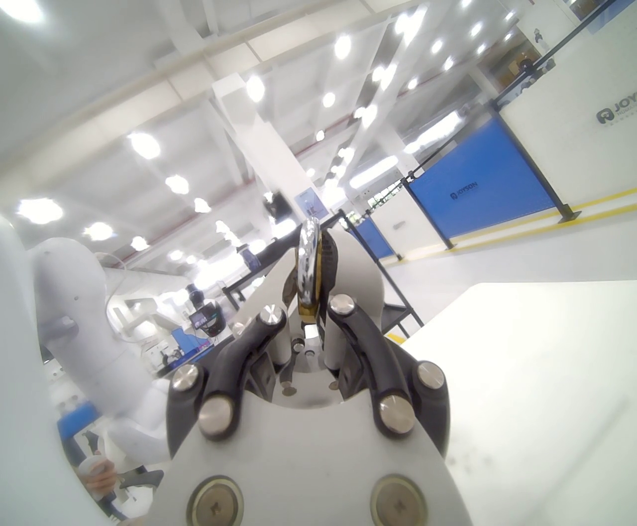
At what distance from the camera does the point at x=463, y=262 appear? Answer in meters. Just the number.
2.629
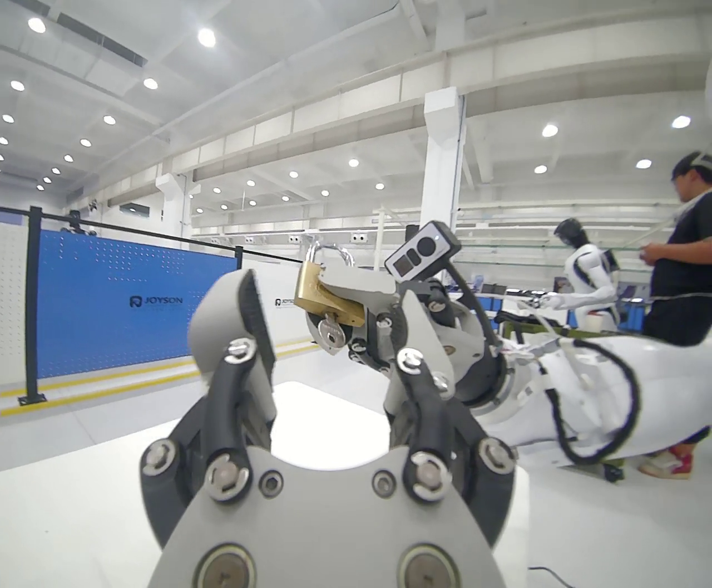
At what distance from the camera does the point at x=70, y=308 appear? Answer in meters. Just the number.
1.598
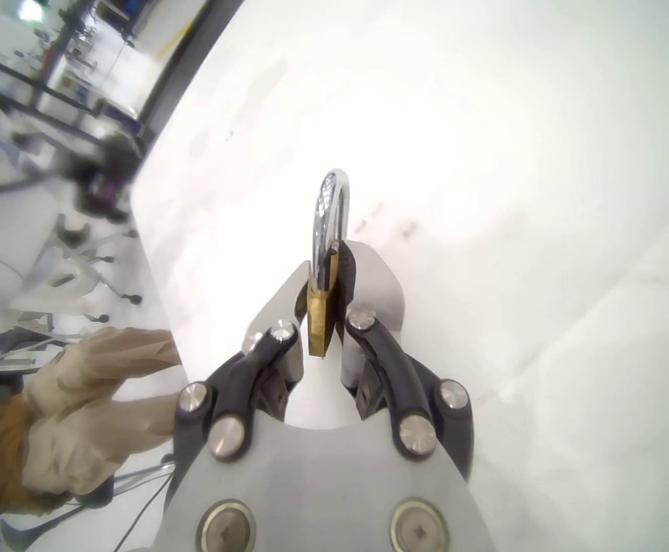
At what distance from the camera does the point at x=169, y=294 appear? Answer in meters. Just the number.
0.253
